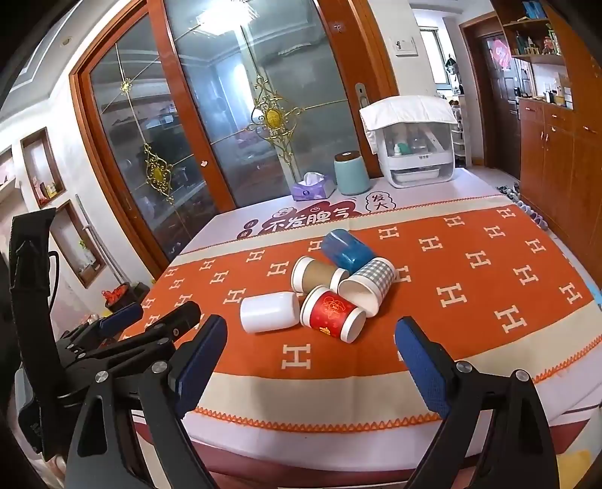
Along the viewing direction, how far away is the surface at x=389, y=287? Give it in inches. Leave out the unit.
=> 16.3
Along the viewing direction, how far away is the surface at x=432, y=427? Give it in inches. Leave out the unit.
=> 7.8
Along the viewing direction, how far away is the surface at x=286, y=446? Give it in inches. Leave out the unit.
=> 9.1
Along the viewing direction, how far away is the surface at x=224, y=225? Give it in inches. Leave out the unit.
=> 37.7
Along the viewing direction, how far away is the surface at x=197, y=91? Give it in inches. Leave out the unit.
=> 31.2
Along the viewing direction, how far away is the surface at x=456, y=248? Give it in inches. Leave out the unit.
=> 17.2
